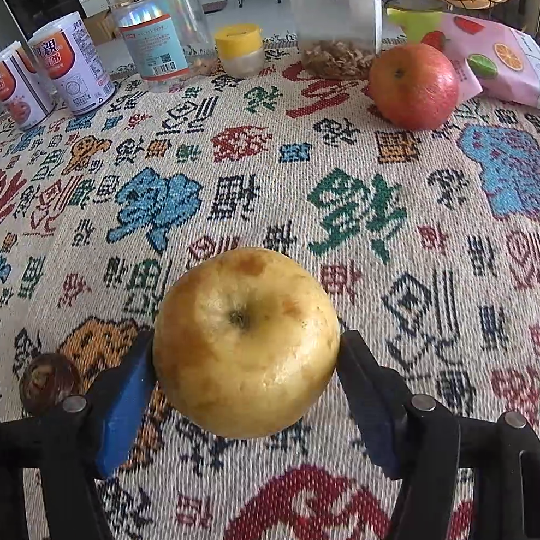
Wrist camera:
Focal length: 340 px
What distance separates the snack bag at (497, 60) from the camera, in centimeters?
18.9 centimeters
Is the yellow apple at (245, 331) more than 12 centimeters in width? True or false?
false
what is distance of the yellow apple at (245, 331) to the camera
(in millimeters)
97 millimeters
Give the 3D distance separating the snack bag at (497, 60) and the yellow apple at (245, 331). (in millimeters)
294 millimeters
